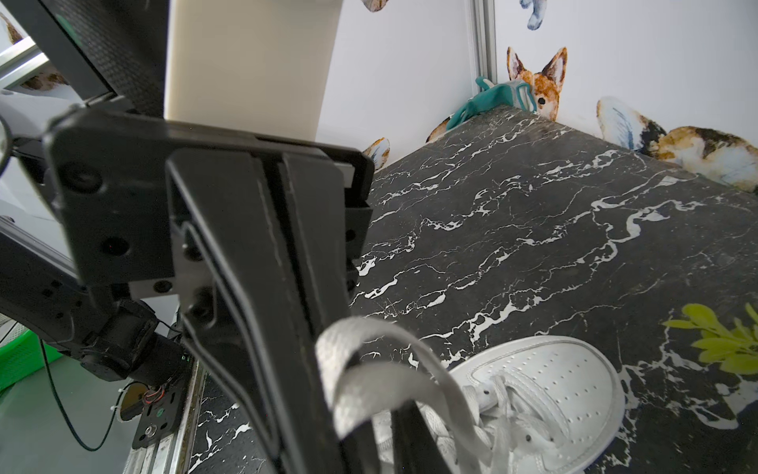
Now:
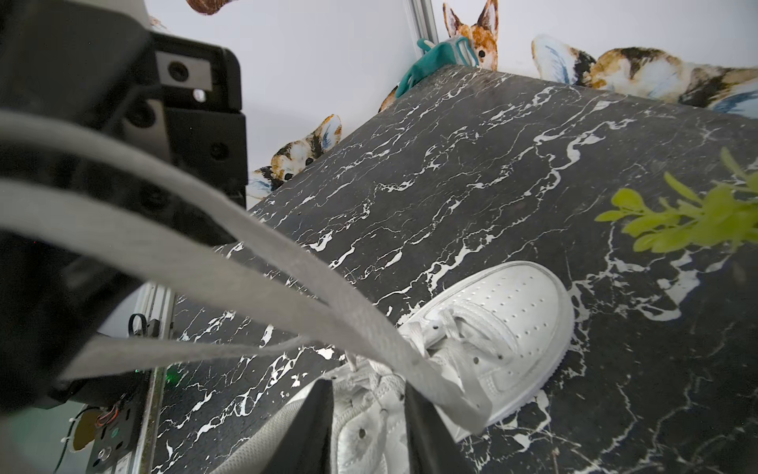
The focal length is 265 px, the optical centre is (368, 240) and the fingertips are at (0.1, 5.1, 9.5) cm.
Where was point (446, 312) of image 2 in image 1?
[498, 379]
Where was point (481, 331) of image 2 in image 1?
[533, 408]
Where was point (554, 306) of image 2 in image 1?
[608, 396]
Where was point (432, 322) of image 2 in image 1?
[482, 385]
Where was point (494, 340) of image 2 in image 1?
[547, 421]
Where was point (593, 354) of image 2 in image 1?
[639, 446]
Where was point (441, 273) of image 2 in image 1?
[485, 325]
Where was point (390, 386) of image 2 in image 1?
[448, 450]
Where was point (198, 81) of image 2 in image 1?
[345, 181]
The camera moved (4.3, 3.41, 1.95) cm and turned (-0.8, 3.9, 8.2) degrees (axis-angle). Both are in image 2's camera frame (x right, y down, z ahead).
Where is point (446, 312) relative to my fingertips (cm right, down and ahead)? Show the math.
Same point in image 1: (498, 379)
Lens distortion: small
Without the rotation = (498, 379) rotated by (0.8, -3.9, -8.2) degrees = (493, 352)
Shift in x = 493 - 446 = 47 px
Pixels from centre = 493 - 368 = 125 px
Depth = (focal length * move right - pixels from centre * move ahead) / shift = (265 * 4.3 - 125 * 1.95) / 47 = (1139.5 - 243.75) / 47 = 895.75 / 47 = 19.1 cm
Right of the camera ≈ 5.6 cm
Down from the camera ≈ 4.9 cm
From the fingertips = (right, down, depth) - fingertips = (5.6, 4.9, 19.1) - (0.1, 5.1, 9.5) = (5.5, -0.2, 9.6) cm
Between the fingers? no
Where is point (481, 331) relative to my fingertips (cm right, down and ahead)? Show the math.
Same point in image 1: (533, 408)
Lens distortion: small
Without the rotation = (533, 408) rotated by (0.8, -3.9, -8.2) degrees = (528, 373)
Shift in x = 528 - 481 = 47 px
Pixels from centre = 528 - 368 = 160 px
Depth = (focal length * move right - pixels from centre * move ahead) / shift = (265 * 4.3 - 160 * 1.95) / 47 = (1139.5 - 312) / 47 = 827.5 / 47 = 17.6 cm
Right of the camera ≈ 7.5 cm
Down from the camera ≈ 5.7 cm
From the fingertips = (right, down, depth) - fingertips = (7.5, 5.7, 17.6) - (0.1, 5.1, 9.5) = (7.4, 0.6, 8.1) cm
Between the fingers? no
